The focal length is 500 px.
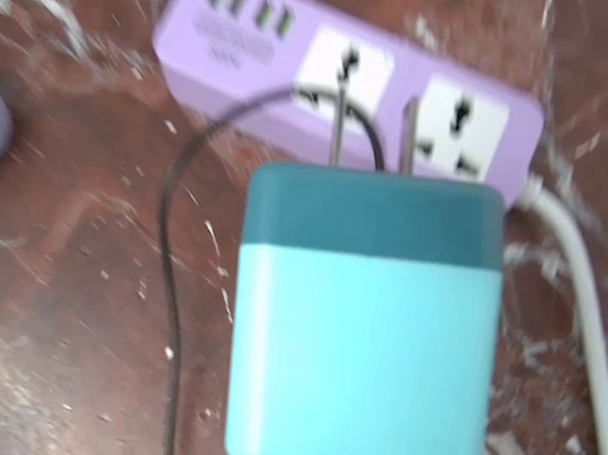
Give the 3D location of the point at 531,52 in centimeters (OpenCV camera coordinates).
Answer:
(10.7, -7.6, 25.3)

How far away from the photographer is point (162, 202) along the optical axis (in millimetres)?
227

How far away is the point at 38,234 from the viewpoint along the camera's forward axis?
8.73 inches

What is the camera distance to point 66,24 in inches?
9.70

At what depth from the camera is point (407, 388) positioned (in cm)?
7.2

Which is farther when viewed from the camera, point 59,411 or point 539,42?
point 539,42

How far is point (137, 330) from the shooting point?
0.701 ft

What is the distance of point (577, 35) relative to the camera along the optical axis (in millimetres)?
256

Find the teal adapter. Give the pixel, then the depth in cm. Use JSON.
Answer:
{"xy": [367, 348], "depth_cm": 7.2}

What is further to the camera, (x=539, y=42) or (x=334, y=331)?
(x=539, y=42)

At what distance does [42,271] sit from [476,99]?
0.199m

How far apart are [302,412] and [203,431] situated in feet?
0.498

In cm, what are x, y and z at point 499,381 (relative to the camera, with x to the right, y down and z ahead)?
(8.4, 6.3, 21.7)

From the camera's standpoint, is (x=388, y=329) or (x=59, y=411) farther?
(x=59, y=411)

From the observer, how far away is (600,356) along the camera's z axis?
211 millimetres

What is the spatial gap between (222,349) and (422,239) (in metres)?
0.157

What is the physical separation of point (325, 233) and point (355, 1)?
0.210 metres

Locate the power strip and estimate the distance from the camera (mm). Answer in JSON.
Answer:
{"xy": [348, 70], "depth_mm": 214}

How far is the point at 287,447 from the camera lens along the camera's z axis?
0.233ft
